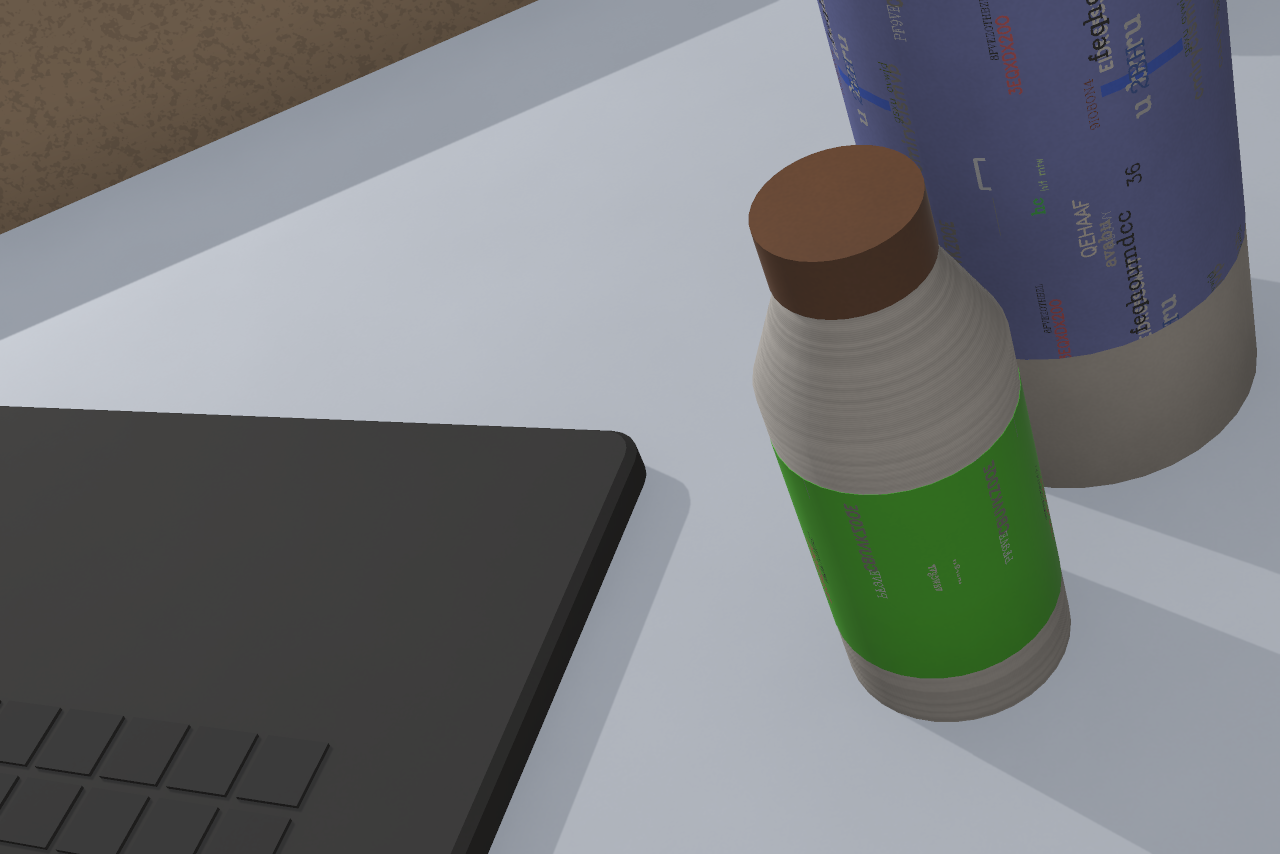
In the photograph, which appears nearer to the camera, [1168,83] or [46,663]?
[1168,83]

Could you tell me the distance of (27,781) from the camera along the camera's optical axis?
1.351 feet

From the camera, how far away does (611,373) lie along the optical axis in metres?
0.47

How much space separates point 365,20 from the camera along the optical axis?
604 mm

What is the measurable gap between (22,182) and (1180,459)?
39.7cm

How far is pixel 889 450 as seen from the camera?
310 millimetres

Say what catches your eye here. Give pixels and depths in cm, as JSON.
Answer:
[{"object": "bottle", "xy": [904, 440], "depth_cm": 30.9}]

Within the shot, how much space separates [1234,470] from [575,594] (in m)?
0.15

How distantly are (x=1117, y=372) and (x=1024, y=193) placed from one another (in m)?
0.05

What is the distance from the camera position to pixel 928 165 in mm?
346

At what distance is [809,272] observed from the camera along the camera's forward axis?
29.5cm

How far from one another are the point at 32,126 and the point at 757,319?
10.67 inches

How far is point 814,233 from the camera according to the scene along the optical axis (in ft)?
0.98

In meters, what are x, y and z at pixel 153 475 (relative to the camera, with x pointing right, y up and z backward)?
(-0.128, -0.013, -0.478)

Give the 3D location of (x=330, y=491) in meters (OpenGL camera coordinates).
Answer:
(-0.077, -0.016, -0.452)

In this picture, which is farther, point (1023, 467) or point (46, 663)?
point (46, 663)

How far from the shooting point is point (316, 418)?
494 mm

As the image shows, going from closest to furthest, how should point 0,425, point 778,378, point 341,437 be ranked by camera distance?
point 778,378
point 341,437
point 0,425
